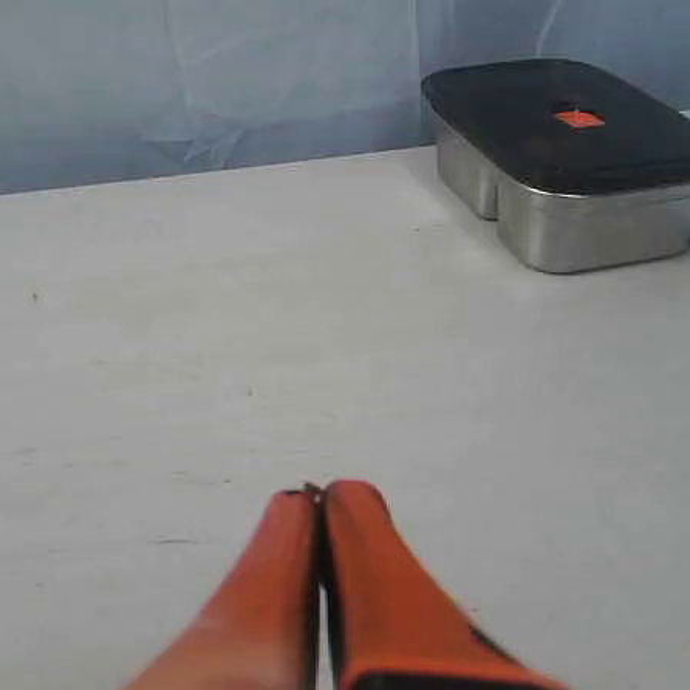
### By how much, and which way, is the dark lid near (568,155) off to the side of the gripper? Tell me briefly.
Probably 0.164 m to the right.

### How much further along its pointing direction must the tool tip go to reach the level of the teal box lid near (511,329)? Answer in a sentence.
I don't see a teal box lid.

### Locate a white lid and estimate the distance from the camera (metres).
I don't see any white lid in this image.

